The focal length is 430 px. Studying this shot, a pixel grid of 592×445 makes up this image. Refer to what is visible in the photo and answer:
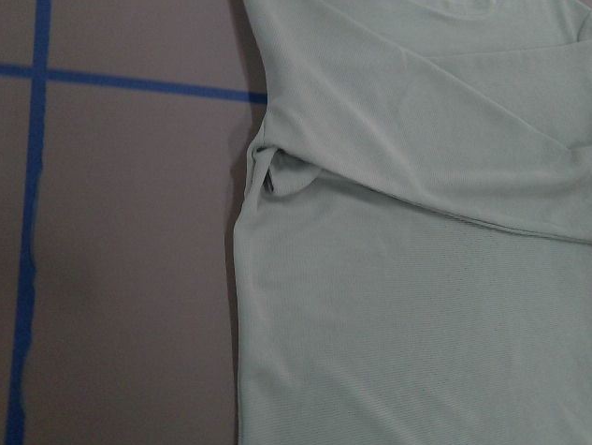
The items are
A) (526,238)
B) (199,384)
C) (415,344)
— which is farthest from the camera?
(526,238)

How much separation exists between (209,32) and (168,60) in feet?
0.15

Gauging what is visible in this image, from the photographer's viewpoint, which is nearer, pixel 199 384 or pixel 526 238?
pixel 199 384

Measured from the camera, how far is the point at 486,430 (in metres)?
0.38

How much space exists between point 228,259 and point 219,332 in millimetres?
54

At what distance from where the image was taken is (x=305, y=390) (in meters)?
0.33

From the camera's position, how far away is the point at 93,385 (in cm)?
28.0

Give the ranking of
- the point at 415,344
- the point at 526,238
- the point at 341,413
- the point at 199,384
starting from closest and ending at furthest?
the point at 199,384
the point at 341,413
the point at 415,344
the point at 526,238

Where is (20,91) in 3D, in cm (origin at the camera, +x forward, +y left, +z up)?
(30.3, 19.3, 9.1)

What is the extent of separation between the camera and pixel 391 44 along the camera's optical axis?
0.44m

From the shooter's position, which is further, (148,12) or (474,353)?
(474,353)

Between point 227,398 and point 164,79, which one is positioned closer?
point 227,398

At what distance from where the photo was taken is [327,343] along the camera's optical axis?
1.129 feet

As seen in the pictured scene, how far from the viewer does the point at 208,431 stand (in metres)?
0.30

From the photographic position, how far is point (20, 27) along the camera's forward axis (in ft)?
1.03

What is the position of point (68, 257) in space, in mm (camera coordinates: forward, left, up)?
(291, 152, -23)

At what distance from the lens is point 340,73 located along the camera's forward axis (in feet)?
1.34

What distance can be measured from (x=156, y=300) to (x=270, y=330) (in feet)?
0.28

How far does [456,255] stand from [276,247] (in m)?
0.18

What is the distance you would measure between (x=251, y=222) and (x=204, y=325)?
85mm

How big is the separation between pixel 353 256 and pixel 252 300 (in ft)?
0.31

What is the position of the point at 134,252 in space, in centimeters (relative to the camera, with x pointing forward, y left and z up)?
(30.7, 11.4, -2.1)

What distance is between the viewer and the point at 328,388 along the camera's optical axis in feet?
1.10
